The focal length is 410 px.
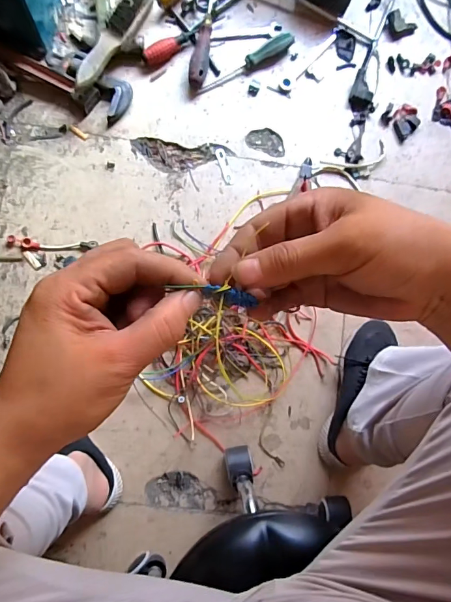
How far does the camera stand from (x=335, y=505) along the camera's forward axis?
0.631 metres

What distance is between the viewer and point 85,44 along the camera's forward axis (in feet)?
2.350

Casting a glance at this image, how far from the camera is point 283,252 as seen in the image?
21.3 cm

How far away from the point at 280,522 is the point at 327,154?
60.1 centimetres

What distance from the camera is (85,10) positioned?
0.755 m

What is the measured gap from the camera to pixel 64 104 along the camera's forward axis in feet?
2.343

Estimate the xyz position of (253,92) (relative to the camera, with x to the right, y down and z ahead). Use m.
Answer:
(0.050, -0.370, 0.759)

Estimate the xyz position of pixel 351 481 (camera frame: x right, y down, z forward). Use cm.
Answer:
(21.0, 30.0, 67.1)

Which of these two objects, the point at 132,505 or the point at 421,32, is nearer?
the point at 132,505

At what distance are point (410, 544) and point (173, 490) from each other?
40.2 cm

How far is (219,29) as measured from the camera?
76.3 centimetres

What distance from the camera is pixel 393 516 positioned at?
0.359 m

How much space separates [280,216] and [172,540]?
593 millimetres

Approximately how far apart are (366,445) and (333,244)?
1.399ft

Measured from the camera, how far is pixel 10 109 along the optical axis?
70.4 centimetres

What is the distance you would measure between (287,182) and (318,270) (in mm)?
561

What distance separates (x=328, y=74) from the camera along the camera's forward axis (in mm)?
774

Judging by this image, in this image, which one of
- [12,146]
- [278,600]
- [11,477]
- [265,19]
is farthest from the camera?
[265,19]

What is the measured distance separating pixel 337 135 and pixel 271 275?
25.14 inches

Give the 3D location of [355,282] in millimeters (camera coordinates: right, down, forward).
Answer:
(68, -9, 215)

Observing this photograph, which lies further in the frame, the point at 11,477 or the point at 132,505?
the point at 132,505

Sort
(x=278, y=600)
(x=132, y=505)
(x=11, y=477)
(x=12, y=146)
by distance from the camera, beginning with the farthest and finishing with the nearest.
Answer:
1. (x=12, y=146)
2. (x=132, y=505)
3. (x=278, y=600)
4. (x=11, y=477)

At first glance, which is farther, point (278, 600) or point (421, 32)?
point (421, 32)
